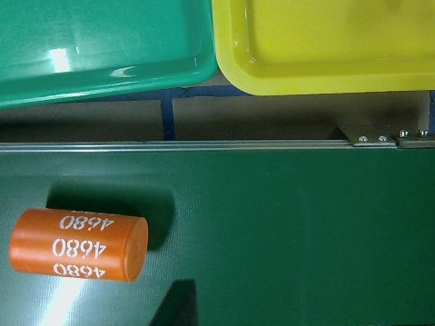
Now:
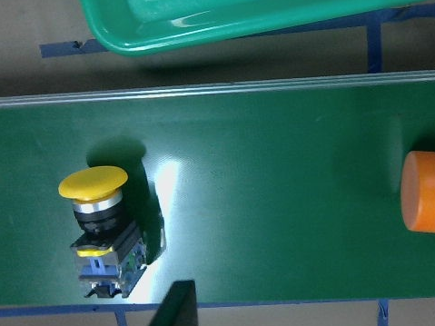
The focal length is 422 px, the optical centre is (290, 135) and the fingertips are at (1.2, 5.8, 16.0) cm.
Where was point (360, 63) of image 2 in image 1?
[153, 129]
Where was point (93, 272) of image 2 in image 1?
out of view
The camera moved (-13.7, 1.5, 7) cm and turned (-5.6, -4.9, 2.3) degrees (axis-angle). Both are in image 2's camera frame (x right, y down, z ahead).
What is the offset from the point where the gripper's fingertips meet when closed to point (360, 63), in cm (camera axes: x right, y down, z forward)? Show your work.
Same point in image 1: (153, 129)
Lens distortion: small
Corrected for the turn = (153, 129) rotated by (5.6, 4.9, -2.3) degrees = (190, 93)
Parallax in x = 190 - 360 = -170 px
Pixels from centre = 190 - 290 = -100 px
Depth = (focal length * move right - pixels from centre * move ahead) / parallax = (422 * (-13.7) - (-100) * 7) / (-170) = (-5781.4 - (-700)) / (-170) = -5081.4 / (-170) = 29.9 cm
Right of the camera = (x - centre x) * depth / focal length = (360 - 290) * 29.9 / 422 = 5.0 cm
Down from the camera = (y - centre y) * depth / focal length = (63 - 135) * 29.9 / 422 = -5.1 cm
Offset = (right, down, depth) - fingertips = (5.0, -5.1, 29.9) - (1.2, 5.8, 16.0) = (3.8, -10.9, 13.9) cm
Would the fingertips close on that exact spot? no
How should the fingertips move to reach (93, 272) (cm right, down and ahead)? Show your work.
Same point in image 1: out of view, so can't triangulate
Estimated depth ~ 25.8 cm
Right of the camera = (x - centre x) * depth / focal length = (93 - 290) * 25.8 / 422 = -12.0 cm
Down from the camera = (y - centre y) * depth / focal length = (272 - 135) * 25.8 / 422 = 8.4 cm
Offset = (right, down, depth) - fingertips = (-12.0, 8.4, 25.8) - (1.2, 5.8, 16.0) = (-13.2, 2.6, 9.8) cm
Would the fingertips close on that exact spot? no
